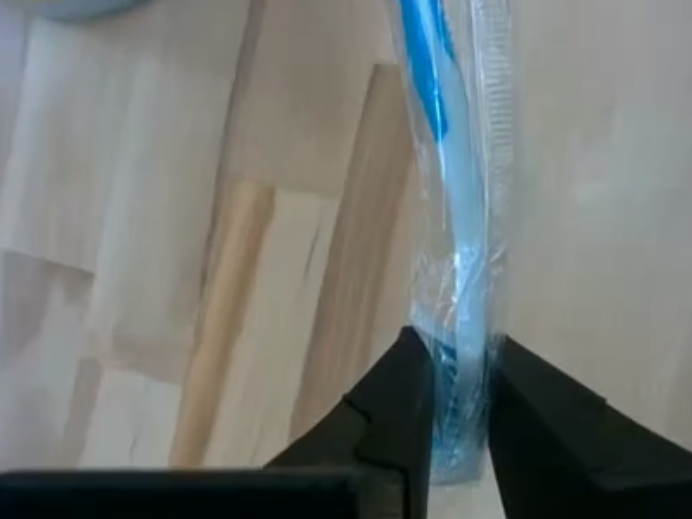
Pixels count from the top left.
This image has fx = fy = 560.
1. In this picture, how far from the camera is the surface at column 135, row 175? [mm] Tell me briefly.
From the viewpoint of this photo, the surface at column 135, row 175 is 220 mm away.
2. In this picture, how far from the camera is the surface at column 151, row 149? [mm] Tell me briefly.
From the viewpoint of this photo, the surface at column 151, row 149 is 218 mm away.
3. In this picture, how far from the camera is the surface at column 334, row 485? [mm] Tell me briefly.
From the viewpoint of this photo, the surface at column 334, row 485 is 36 mm away.
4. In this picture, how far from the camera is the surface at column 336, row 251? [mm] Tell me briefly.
From the viewpoint of this photo, the surface at column 336, row 251 is 208 mm away.
